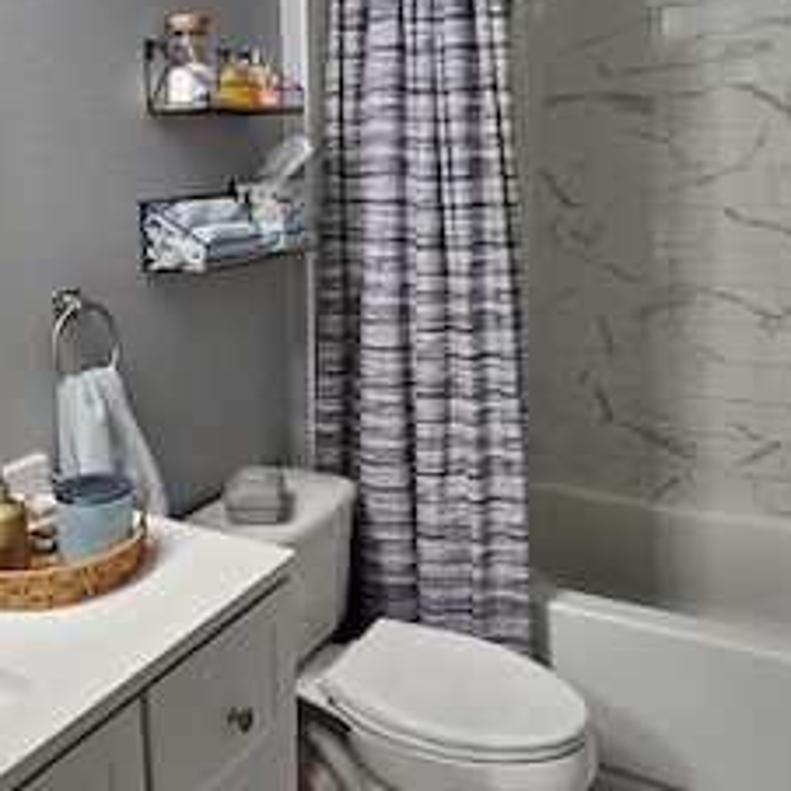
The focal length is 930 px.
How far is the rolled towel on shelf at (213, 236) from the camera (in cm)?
172.4
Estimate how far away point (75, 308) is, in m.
1.579
